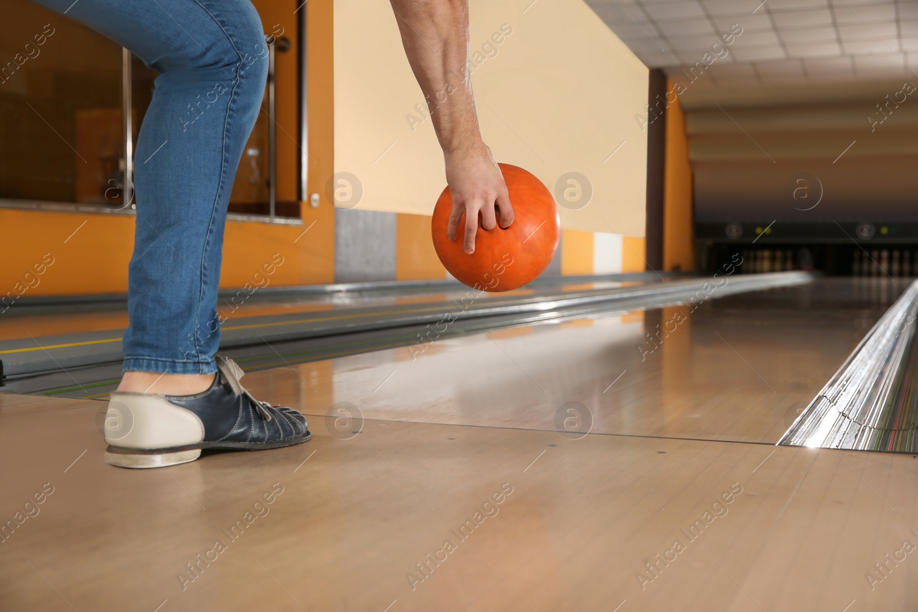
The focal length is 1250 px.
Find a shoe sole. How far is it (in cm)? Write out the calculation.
Position in the image: (183, 453)
Endpoints: (107, 460), (310, 437)
Size in pixels = sqrt((310 - 107)^2 + (460 - 437)^2) = 204 px
True size ≈ 30.3 cm
Distance from the camera = focal length * true size / size in pixels = 1250 * 30.3 / 204 = 185.7 cm
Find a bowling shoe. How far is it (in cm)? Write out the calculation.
Position in the image: (197, 423)
Endpoints: (105, 432), (303, 416)
Size in pixels = sqrt((303 - 105)^2 + (432 - 416)^2) = 199 px
True size ≈ 29.8 cm
Distance from the camera = focal length * true size / size in pixels = 1250 * 29.8 / 199 = 187.2 cm
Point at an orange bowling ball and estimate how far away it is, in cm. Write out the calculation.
Position in the image: (501, 243)
Endpoints: (447, 269), (555, 206)
Size in pixels = sqrt((555 - 447)^2 + (269 - 206)^2) = 125 px
True size ≈ 20.0 cm
Distance from the camera = focal length * true size / size in pixels = 1250 * 20.0 / 125 = 200.0 cm
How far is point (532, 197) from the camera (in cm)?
200.8
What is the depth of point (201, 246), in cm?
186.0
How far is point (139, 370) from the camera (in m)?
1.848
